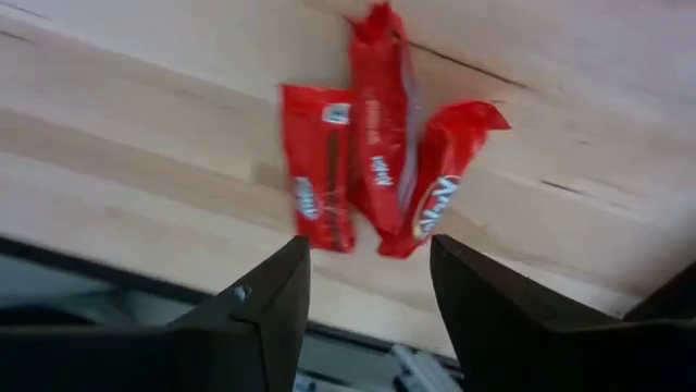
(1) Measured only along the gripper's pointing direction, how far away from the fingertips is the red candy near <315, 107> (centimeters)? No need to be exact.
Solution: Looks like 4 centimeters.
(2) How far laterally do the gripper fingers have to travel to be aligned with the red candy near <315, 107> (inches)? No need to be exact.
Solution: Just about 1 inch to the left.
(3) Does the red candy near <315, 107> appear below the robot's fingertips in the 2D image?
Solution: No.
